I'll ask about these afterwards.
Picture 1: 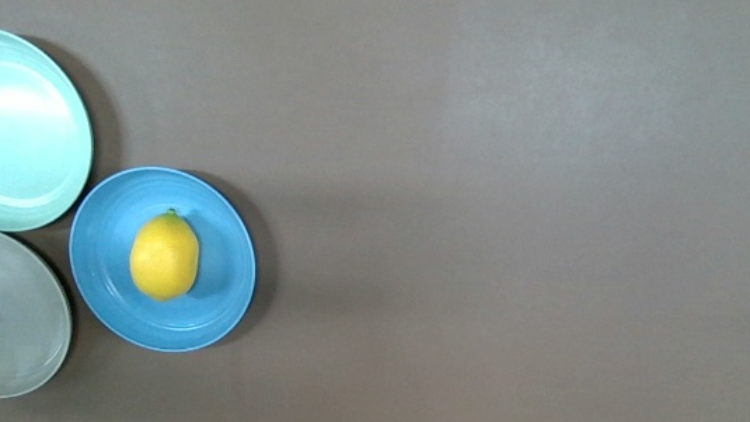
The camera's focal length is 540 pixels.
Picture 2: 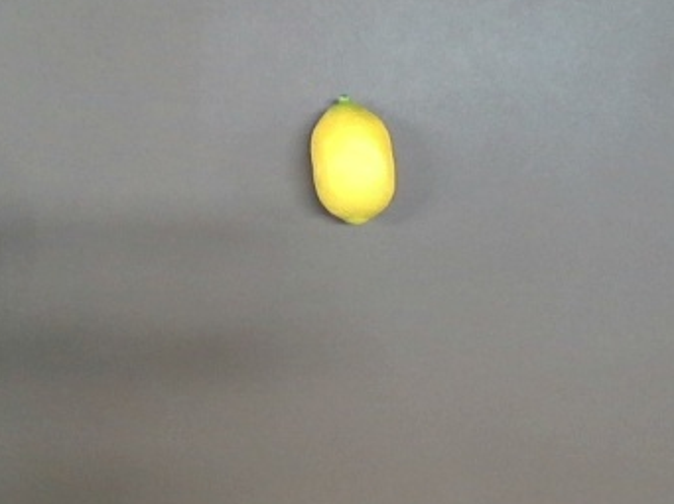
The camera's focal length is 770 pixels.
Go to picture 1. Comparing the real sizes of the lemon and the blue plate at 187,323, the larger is the blue plate.
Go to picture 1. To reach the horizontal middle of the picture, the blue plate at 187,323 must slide right.
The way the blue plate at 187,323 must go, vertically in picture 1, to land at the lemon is up.
